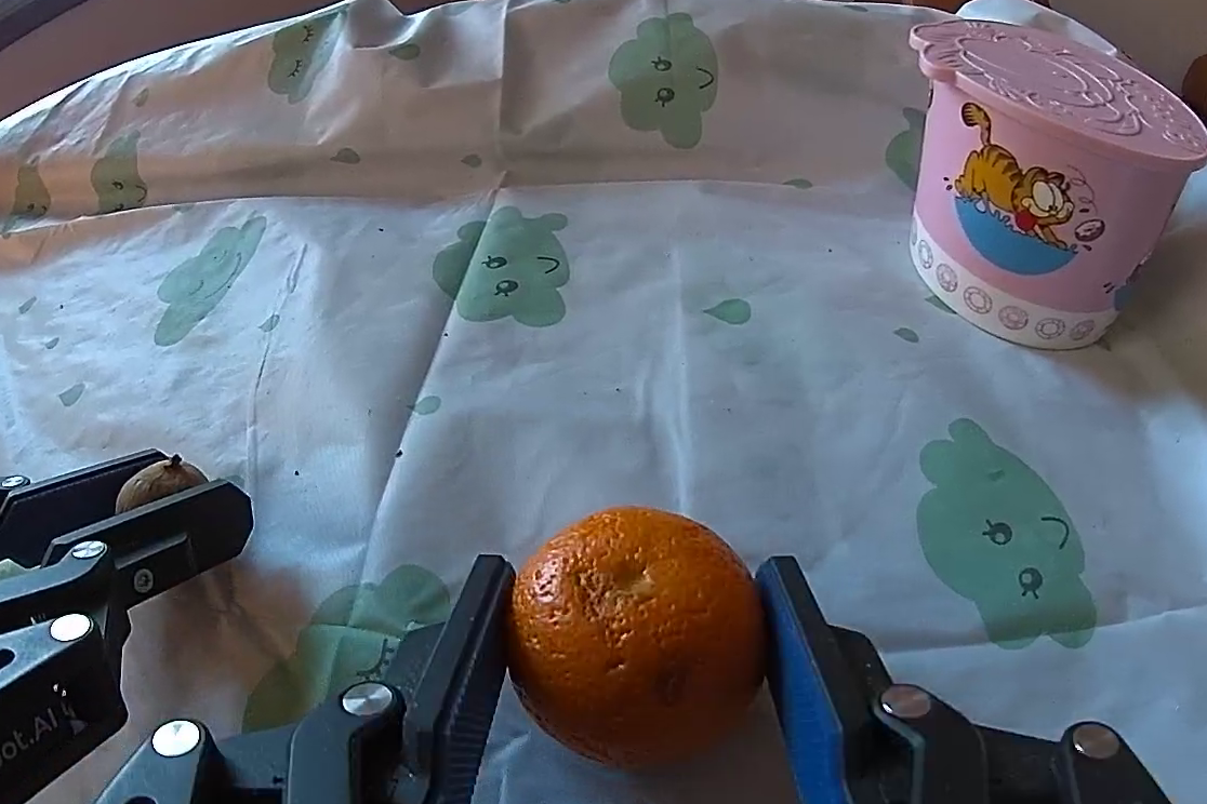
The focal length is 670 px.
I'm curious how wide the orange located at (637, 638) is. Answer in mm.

around 41 mm

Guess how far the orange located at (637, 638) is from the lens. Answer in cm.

around 9.4 cm

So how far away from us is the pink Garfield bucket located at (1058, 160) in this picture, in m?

around 0.141 m

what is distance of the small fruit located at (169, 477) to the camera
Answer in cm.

around 12.7 cm

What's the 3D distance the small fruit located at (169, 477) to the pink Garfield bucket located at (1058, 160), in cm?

around 23.6 cm

